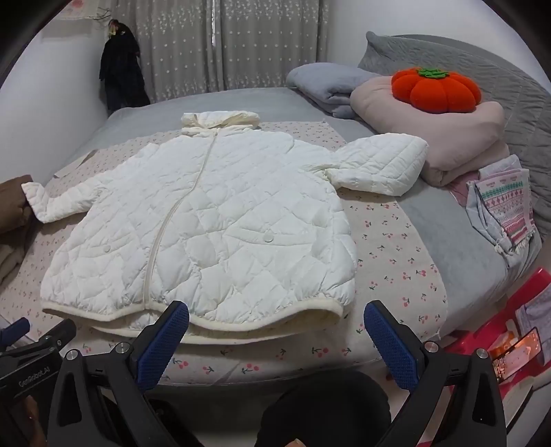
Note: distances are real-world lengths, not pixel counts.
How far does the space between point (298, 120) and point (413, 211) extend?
564 mm

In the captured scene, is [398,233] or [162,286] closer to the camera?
[162,286]

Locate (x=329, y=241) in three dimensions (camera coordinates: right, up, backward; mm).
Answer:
(61, -2, -241)

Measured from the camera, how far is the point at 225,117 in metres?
0.617

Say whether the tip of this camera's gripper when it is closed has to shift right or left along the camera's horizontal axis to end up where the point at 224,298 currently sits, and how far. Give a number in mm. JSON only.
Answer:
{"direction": "left", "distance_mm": 64}

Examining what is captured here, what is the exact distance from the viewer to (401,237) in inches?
14.29

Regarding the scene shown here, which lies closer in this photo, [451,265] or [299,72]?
[451,265]

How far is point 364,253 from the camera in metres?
0.336

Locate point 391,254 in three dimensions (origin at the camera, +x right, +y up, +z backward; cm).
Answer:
(20.3, -2.6, -33.7)

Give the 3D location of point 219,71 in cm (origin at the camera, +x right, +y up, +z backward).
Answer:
(-60.9, 178.7, -164.1)

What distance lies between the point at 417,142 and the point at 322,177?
312 mm

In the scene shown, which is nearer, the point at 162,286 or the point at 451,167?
the point at 162,286

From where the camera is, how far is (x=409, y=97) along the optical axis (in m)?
0.503

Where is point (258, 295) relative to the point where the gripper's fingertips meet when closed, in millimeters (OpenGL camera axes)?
(-24, -30, -117)

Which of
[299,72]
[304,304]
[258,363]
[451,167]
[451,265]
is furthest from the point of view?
[299,72]

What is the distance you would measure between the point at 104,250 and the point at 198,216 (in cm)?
18.2

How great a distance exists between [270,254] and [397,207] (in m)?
0.322

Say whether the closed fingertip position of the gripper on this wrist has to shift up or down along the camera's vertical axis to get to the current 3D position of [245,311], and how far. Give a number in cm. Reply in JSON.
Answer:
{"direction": "down", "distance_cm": 4.4}

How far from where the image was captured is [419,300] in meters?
0.279

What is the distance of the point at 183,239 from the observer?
0.267 m

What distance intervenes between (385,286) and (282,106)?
94.5 centimetres

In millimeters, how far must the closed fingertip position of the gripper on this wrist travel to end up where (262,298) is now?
118

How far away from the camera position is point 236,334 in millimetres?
215

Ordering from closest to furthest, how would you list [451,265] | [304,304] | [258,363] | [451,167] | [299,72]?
[304,304], [258,363], [451,265], [451,167], [299,72]

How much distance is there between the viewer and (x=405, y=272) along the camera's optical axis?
31.3 cm

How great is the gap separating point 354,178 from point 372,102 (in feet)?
1.594

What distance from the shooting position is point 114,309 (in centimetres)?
20.7
